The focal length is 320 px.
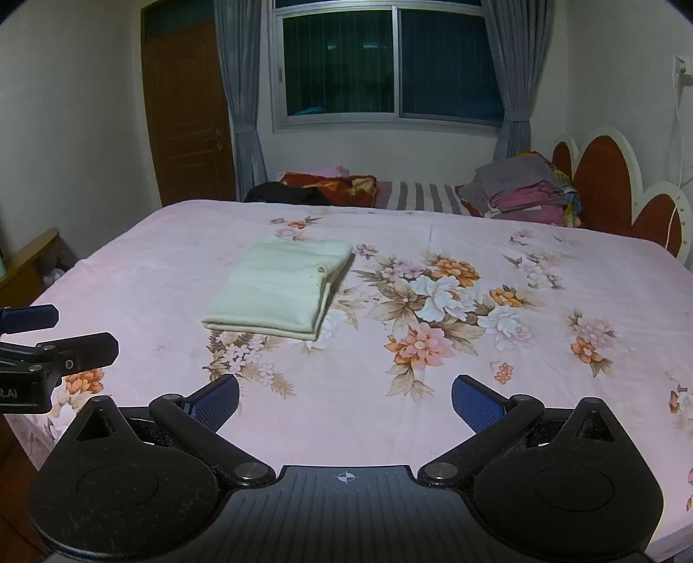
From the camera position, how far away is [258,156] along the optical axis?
80.32 inches

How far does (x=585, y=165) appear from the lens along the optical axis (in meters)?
1.31

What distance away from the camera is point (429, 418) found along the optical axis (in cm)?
33.3

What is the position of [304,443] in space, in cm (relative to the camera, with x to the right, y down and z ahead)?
(-4.4, 14.9, 31.1)

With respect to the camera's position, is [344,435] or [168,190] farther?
[168,190]

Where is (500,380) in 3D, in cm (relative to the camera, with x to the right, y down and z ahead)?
(19.4, 10.2, 36.7)

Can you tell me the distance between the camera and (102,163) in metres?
1.75

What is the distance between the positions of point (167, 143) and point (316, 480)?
2.77 m

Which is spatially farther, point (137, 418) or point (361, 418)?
point (361, 418)

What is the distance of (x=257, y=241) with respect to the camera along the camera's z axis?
71.0 centimetres

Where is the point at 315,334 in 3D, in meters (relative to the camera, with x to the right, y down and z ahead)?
(-0.044, 0.047, 0.445)

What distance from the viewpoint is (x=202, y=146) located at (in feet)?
6.75

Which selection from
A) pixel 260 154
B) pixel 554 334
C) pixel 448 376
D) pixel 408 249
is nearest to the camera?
pixel 448 376

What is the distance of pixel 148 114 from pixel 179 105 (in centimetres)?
33.7

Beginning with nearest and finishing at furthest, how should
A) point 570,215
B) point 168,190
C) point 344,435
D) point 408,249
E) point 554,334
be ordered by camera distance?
point 344,435
point 554,334
point 408,249
point 570,215
point 168,190

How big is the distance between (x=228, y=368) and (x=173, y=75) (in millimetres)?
2519

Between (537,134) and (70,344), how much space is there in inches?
94.44

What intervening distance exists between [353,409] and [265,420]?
99mm

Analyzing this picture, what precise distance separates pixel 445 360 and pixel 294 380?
0.20m

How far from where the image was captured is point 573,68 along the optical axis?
1.28m

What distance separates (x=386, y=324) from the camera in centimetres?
46.9

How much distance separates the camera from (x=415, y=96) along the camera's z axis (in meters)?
1.81

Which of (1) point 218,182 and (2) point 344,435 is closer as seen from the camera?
(2) point 344,435
